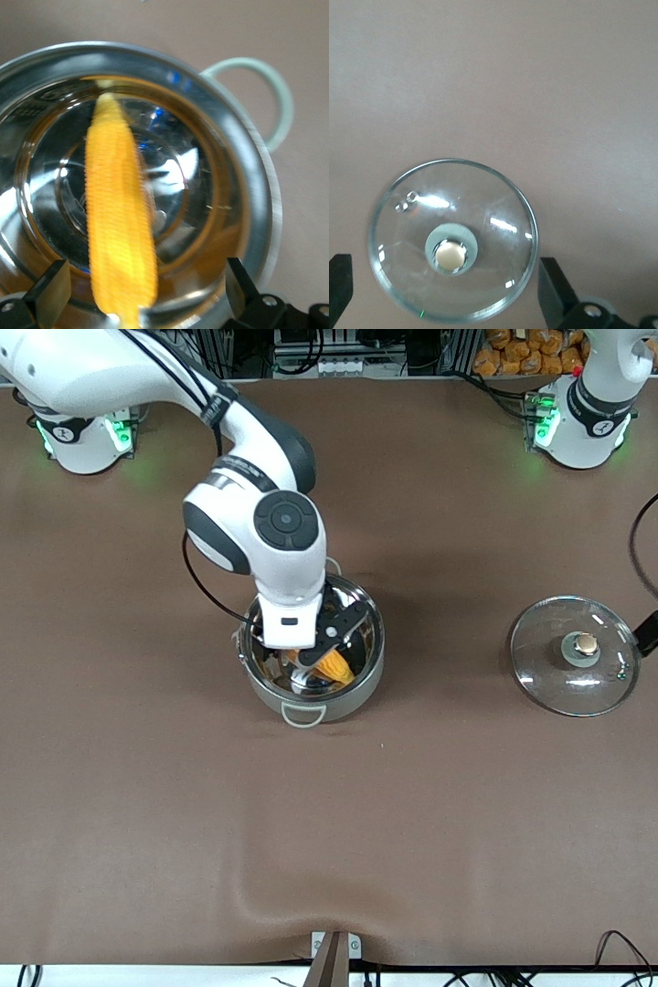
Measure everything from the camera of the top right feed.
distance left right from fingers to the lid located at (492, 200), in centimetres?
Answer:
That's 4.9 cm to the right.
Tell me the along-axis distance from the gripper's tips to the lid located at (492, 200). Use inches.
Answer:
About 11.3 in along the axis.
